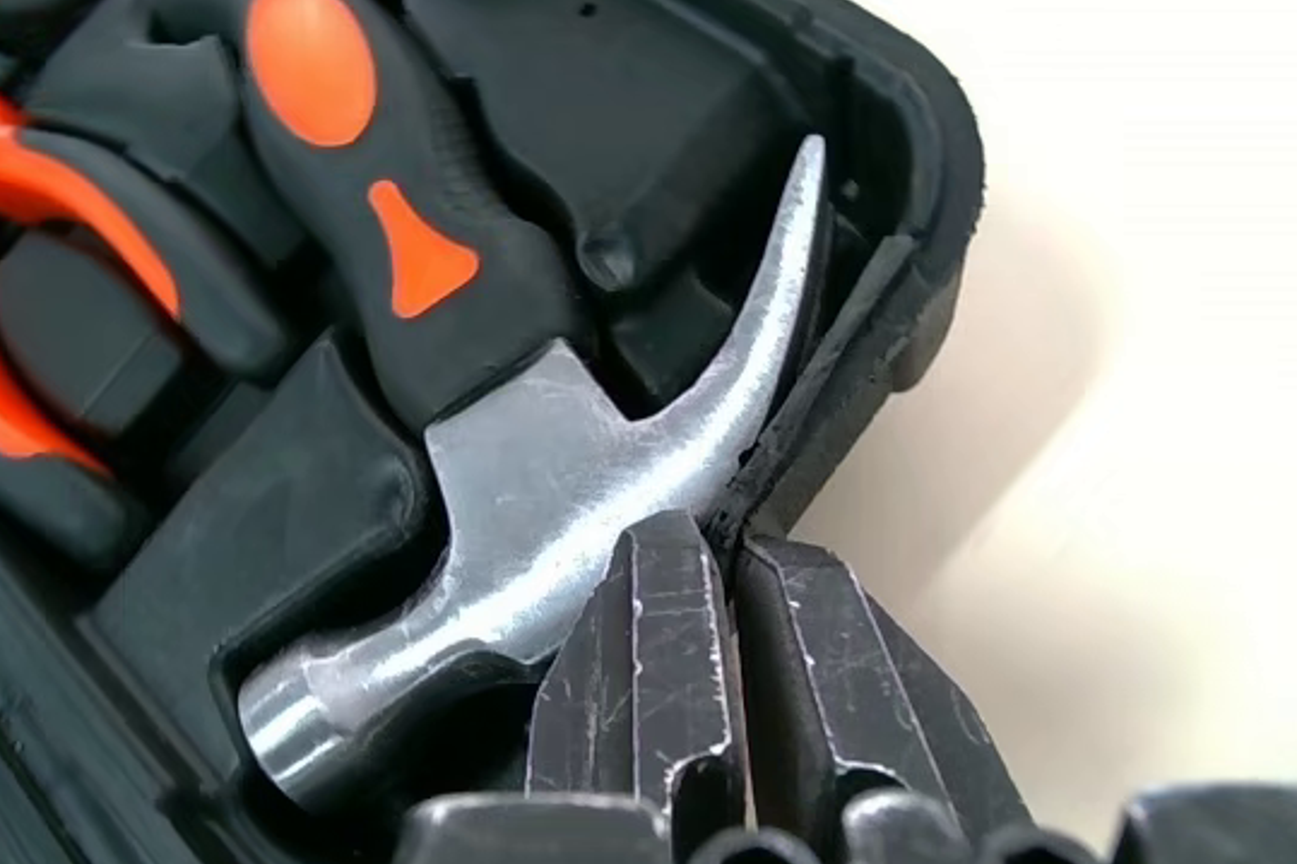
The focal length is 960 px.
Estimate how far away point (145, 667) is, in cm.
11.0
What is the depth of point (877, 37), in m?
0.101
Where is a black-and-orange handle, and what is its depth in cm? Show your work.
Position in the image: (460, 290)
Edge pixels: (286, 198), (452, 99)
Apparent span = sqrt((452 - 286)^2 + (198 - 99)^2) = 193 px
True span ≈ 2.3 cm
Distance = focal length * true span / apparent span = 960 * 2.3 / 193 = 11.4 cm
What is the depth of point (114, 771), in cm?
10.2
